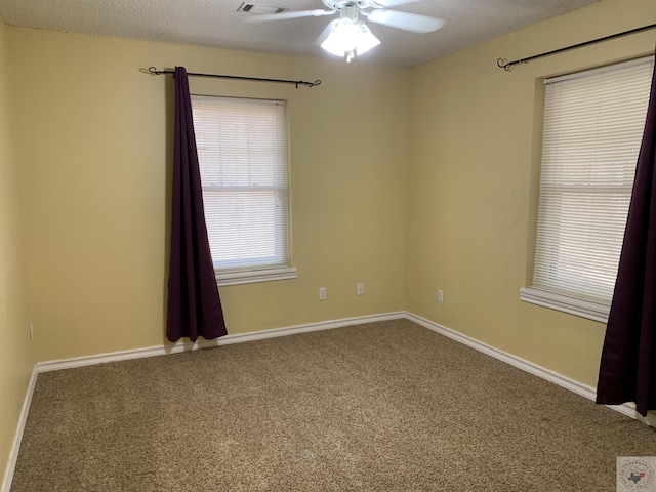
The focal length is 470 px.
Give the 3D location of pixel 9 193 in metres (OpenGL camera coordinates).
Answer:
(-1.86, 0.31, -2.76)

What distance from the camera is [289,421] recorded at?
267 cm

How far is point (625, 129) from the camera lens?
107 inches

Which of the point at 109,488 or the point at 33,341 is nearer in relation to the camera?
the point at 109,488

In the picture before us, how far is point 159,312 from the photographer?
12.1 feet

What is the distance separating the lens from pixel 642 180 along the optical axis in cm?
241

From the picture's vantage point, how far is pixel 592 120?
2.90 metres

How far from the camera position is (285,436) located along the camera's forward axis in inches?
99.3

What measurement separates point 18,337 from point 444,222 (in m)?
3.19

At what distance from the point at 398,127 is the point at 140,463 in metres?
3.41

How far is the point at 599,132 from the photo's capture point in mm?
2877

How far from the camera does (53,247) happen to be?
3340mm

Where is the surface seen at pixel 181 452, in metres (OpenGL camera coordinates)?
(-0.73, -1.04, -2.37)

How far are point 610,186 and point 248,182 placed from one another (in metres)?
2.60

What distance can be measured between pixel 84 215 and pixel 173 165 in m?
0.72

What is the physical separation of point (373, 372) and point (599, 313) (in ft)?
4.87

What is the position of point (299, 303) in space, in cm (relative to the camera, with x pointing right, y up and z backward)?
(-25, -52, -421)

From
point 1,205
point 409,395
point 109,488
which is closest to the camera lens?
point 109,488

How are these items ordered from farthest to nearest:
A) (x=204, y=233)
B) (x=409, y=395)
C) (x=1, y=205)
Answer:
(x=204, y=233)
(x=409, y=395)
(x=1, y=205)

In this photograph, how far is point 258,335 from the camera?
13.3 ft

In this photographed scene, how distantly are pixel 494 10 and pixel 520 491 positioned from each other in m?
2.64

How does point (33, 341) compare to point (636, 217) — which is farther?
point (33, 341)

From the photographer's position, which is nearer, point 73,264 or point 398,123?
point 73,264
